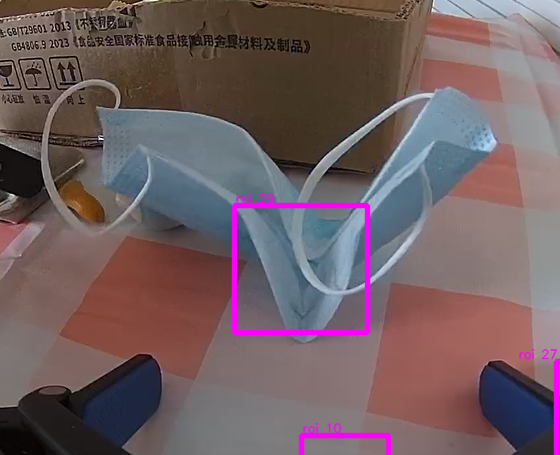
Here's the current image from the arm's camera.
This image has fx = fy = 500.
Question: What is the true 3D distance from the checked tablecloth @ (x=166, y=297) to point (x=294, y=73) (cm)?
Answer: 10.3 centimeters

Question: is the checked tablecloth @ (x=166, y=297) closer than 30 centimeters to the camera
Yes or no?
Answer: Yes

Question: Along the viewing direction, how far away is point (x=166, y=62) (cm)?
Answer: 21.1 centimeters

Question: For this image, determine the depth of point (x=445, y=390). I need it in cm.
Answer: 14.2 centimeters

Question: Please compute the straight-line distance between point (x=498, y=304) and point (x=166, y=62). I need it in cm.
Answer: 17.2 centimeters

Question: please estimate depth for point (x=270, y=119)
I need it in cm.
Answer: 21.5 centimeters

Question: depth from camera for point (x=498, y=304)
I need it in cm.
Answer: 16.7 centimeters

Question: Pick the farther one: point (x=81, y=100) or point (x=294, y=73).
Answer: Point (x=81, y=100)

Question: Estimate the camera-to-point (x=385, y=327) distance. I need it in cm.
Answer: 16.4 centimeters

